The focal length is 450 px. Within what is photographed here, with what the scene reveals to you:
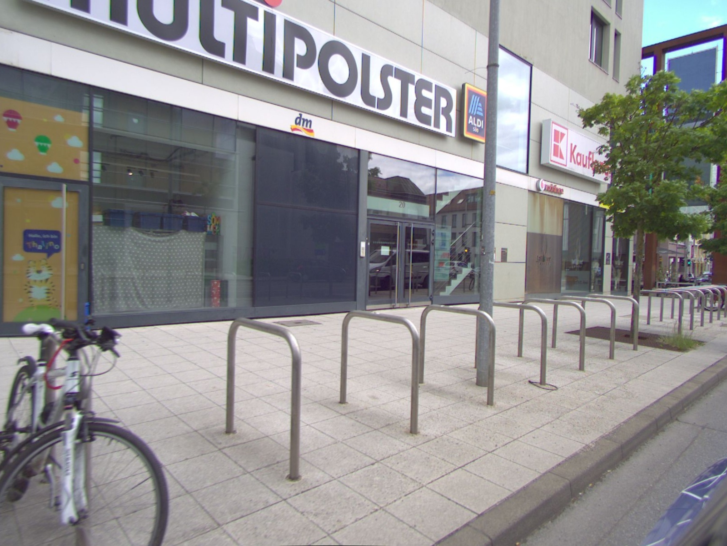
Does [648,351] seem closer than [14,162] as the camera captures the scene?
No

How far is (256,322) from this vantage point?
8.24 metres

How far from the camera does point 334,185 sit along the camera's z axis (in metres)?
10.1

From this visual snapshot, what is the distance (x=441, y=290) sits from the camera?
13005 millimetres

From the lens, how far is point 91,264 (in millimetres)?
6881

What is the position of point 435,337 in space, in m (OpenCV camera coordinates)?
(1.22, 1.05, 7.80)

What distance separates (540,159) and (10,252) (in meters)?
15.8

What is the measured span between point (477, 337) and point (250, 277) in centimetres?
440

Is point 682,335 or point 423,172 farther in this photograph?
point 423,172

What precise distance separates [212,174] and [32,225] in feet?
12.6

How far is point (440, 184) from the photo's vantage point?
12698mm

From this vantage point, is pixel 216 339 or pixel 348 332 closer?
pixel 216 339

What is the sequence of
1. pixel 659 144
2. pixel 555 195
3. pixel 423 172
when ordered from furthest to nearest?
pixel 555 195, pixel 423 172, pixel 659 144

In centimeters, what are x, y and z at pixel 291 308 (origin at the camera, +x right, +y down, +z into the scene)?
(-150, 72, 931)

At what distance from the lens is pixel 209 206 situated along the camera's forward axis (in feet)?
31.2

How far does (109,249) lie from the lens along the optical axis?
7372 mm

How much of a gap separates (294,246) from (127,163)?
424cm

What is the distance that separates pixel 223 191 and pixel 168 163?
2246mm

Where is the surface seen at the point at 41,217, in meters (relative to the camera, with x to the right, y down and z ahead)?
(-4.58, -0.75, 6.11)

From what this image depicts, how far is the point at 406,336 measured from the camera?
7.53 m

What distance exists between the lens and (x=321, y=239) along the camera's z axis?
9.88 metres

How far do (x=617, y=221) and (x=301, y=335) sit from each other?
22.4 ft

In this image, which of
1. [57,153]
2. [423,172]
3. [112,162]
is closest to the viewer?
[57,153]
